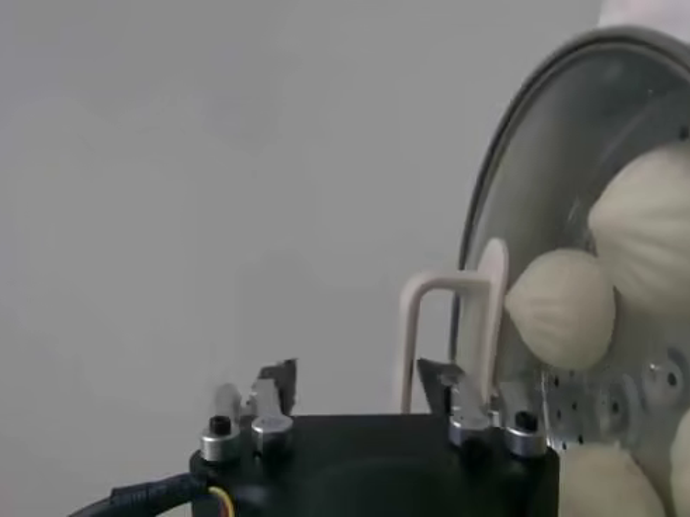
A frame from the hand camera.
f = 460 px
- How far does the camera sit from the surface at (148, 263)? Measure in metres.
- 0.562 m.
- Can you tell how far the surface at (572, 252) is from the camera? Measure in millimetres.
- 289 mm.
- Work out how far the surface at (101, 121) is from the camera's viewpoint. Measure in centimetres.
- 53.3 cm.
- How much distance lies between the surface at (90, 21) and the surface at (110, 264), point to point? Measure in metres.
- 0.278 m.
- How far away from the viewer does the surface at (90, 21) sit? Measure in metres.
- 0.510 m.
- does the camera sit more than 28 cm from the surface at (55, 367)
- Yep.
